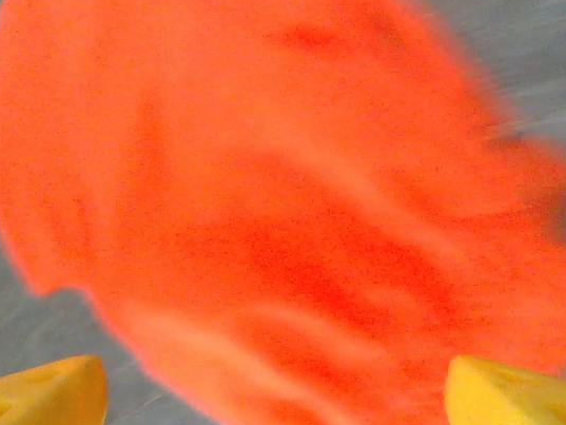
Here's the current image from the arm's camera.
Is the spot at pixel column 71, row 229 nearer than 0.2 metres to the camera or not?
(1) Yes
(2) No
Answer: 2
Report the depth value at the cloth at column 281, row 214.
(1) 0.072 metres
(2) 0.132 metres
(3) 0.040 metres
(4) 0.240 metres
Answer: 4
I'd like the distance from the camera to the spot at pixel column 535, row 160.
(1) 0.107 metres
(2) 0.178 metres
Answer: 2
Depth estimate for the spot at pixel column 171, row 153, please.
(1) 0.122 metres
(2) 0.282 metres
(3) 0.185 metres
Answer: 2
Give me the depth of the spot at pixel column 342, row 276.
(1) 0.438 metres
(2) 0.877 metres
(3) 0.219 metres
(4) 0.109 metres
Answer: 3
is the spot at pixel column 58, row 136 closer than 0.6 metres to the camera
(1) No
(2) Yes
Answer: 2
Tell me if the spot at pixel column 473, row 390 is farther away than the spot at pixel column 383, row 359.
(1) Yes
(2) No
Answer: 2
